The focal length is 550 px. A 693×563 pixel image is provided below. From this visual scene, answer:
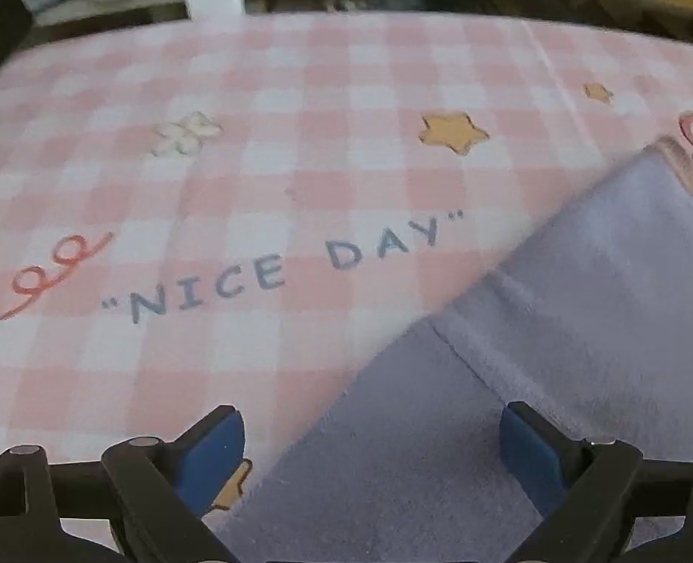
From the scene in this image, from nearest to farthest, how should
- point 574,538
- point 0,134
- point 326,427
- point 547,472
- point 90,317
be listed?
point 574,538, point 547,472, point 326,427, point 90,317, point 0,134

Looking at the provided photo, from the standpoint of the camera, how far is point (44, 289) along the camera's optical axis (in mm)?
216

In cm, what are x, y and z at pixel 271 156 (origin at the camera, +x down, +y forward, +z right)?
(-6.1, 26.4, -3.7)

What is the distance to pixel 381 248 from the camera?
222 mm

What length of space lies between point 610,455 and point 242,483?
10.9 cm

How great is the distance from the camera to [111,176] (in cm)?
26.3

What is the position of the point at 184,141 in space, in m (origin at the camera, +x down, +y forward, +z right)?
(-0.074, 0.277, -0.086)

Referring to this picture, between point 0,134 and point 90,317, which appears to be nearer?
point 90,317

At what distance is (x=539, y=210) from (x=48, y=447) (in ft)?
0.727

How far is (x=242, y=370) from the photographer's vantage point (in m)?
0.189

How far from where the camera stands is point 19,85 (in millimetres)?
342

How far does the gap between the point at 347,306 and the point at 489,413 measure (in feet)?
0.228

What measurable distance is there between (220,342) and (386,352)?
6.1cm

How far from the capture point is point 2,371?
0.190 meters

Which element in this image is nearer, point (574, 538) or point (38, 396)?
point (574, 538)

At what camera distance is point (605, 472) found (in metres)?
0.083

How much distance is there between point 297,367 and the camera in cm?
18.9

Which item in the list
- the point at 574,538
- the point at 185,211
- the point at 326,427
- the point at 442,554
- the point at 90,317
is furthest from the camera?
the point at 185,211

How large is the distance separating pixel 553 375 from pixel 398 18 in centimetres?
29.6

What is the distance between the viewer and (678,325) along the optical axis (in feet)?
0.568

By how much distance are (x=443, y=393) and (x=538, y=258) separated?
0.230ft

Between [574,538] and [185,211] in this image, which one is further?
[185,211]

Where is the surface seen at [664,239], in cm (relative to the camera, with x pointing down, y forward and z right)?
(-1.7, 20.2, 13.2)
